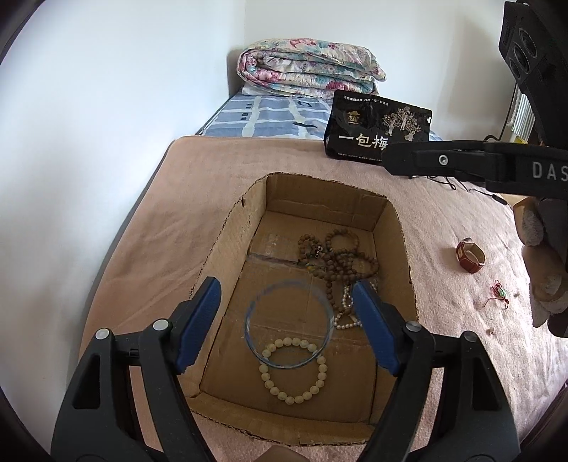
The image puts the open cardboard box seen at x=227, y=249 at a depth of 20.4 centimetres.
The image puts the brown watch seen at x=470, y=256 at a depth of 25.1 centimetres.
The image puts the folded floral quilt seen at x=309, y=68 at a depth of 84.9 centimetres.
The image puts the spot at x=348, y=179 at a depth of 38.9 centimetres.
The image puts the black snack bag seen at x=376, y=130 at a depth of 39.5 centimetres.
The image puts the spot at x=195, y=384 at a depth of 13.4 centimetres.
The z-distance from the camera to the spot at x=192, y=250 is 25.1 centimetres.
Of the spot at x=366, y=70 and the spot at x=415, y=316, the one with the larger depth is the spot at x=366, y=70.
